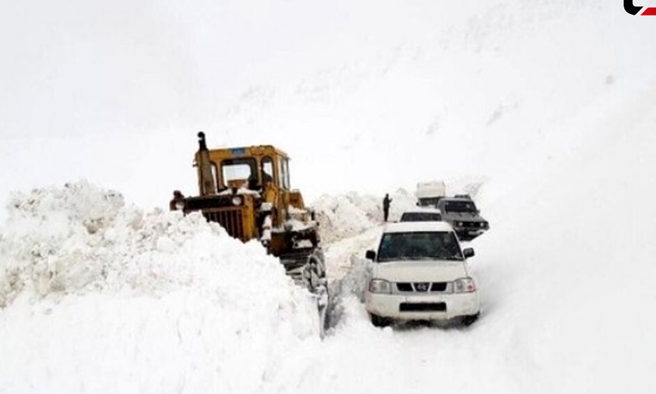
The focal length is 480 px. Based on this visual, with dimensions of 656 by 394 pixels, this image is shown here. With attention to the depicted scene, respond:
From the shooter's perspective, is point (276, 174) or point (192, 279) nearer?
point (192, 279)

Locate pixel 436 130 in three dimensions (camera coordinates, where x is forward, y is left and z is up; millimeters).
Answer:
(49497, -11151, 6857)

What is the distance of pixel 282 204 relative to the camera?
11.6 meters

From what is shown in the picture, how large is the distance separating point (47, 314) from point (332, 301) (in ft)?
17.6

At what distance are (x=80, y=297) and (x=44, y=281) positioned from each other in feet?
1.73

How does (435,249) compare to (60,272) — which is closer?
(60,272)

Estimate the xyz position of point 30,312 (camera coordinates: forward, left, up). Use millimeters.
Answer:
(5380, 3412, -1326)

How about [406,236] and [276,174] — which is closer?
[406,236]

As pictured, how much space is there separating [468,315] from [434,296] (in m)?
0.69

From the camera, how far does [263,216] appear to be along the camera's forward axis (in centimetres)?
1006

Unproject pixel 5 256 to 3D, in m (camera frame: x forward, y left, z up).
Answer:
(6.15, 4.22, -0.77)

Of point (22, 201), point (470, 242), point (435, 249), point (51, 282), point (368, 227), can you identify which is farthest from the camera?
point (368, 227)

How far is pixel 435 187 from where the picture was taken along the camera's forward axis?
81.2ft

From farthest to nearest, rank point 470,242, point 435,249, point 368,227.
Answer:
1. point 368,227
2. point 470,242
3. point 435,249

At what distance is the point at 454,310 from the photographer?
757 cm

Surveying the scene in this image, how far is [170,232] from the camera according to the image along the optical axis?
7447 millimetres

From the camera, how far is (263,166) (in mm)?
11289

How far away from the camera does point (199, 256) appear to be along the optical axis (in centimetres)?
709

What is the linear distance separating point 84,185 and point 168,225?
1.75 meters

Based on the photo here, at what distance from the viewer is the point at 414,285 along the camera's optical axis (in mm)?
7804

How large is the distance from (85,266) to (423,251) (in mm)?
5602

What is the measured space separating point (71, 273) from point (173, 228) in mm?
1882

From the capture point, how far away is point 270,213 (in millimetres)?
10167
